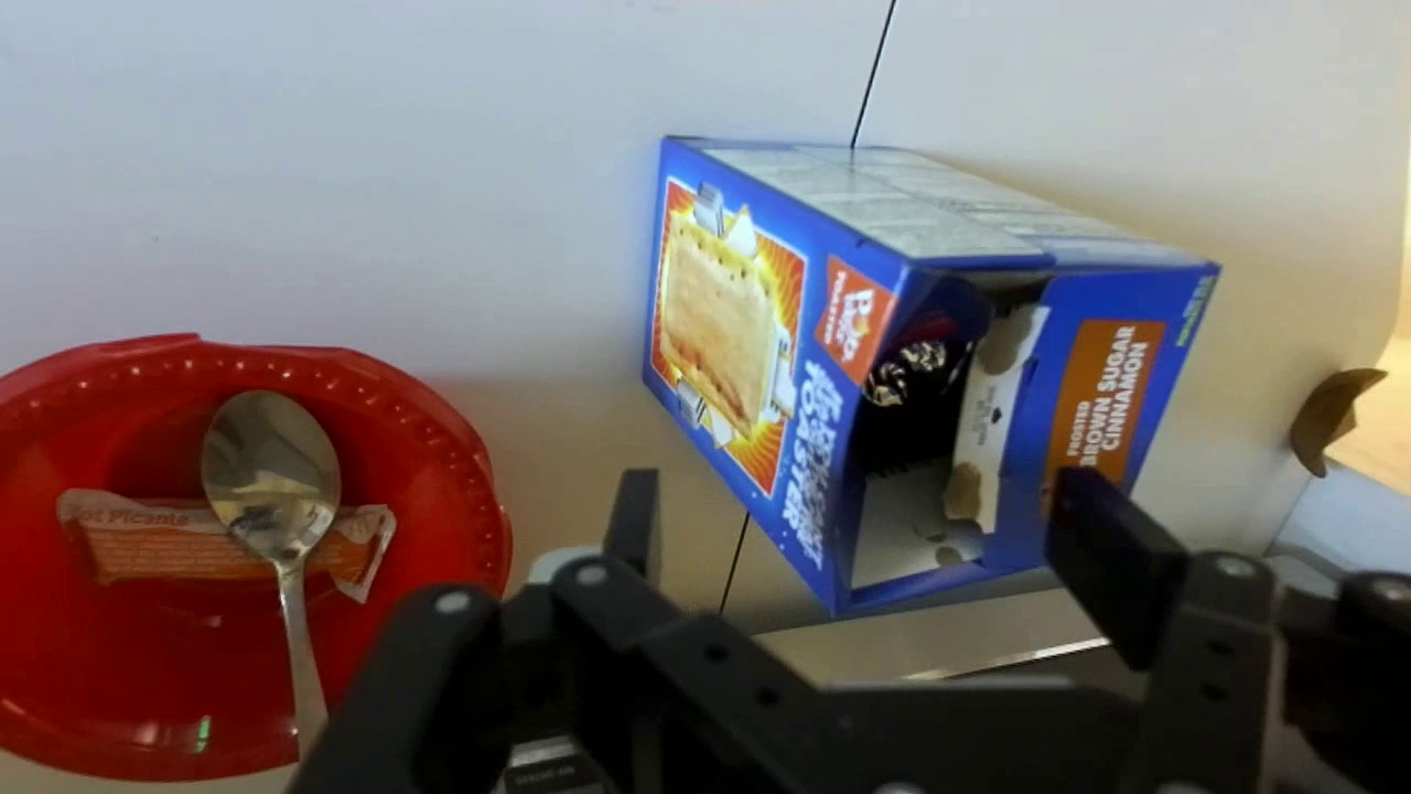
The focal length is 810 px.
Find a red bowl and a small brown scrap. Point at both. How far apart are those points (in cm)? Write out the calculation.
Red bowl: at (441, 463), depth: about 23.0 cm
Small brown scrap: at (1333, 417), depth: about 49.7 cm
Difference across the image: about 45.9 cm
Depth difference = 49.7 - 23.0 = 26.7 cm
Straight-line distance = sqrt(difference across the image^2 + depth difference^2) = sqrt(45.9^2 + 26.7^2) = 53.1 cm
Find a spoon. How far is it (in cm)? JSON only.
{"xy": [277, 475], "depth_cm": 23.7}
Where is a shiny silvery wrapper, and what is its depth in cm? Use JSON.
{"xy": [907, 373], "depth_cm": 20.3}
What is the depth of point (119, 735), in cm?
23.5
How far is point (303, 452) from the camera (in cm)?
23.9
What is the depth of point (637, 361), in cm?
30.0
